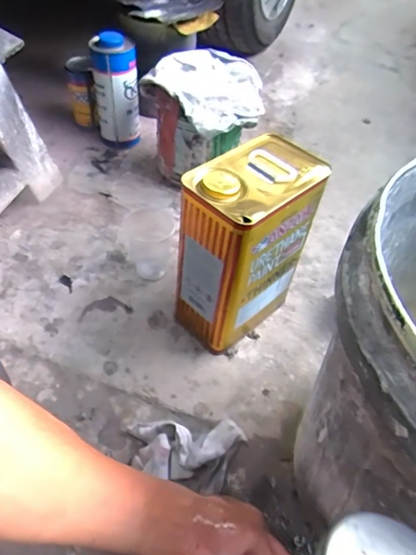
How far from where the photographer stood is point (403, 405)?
0.228 m

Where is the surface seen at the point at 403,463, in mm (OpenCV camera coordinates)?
(120, 114, 268)

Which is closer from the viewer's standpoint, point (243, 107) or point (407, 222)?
point (407, 222)

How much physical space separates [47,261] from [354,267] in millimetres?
569

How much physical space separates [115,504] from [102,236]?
50.9cm

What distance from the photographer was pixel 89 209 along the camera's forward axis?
0.815 m

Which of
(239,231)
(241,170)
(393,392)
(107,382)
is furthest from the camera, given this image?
(107,382)

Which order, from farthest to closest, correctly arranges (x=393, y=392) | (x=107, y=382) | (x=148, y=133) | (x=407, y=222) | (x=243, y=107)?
1. (x=148, y=133)
2. (x=243, y=107)
3. (x=107, y=382)
4. (x=407, y=222)
5. (x=393, y=392)

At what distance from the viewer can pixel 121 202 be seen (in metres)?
0.825

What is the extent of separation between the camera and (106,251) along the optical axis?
743 mm

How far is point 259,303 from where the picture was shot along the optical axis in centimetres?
60.6

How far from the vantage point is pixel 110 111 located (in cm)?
87.2

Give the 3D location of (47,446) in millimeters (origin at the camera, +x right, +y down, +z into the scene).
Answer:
(-114, 119, 311)

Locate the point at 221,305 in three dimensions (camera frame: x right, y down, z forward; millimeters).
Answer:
(18, 36, 552)

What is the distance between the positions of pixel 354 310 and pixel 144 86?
2.243ft

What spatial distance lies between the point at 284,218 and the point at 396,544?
1.111 feet

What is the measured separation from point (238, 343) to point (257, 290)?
10.6cm

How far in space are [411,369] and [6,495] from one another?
0.858 ft

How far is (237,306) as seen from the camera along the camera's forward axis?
55.3cm

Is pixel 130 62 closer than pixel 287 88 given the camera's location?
Yes

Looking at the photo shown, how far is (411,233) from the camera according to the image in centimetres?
40.0

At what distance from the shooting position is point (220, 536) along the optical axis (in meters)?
0.385

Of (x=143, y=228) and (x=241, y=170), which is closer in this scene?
(x=241, y=170)
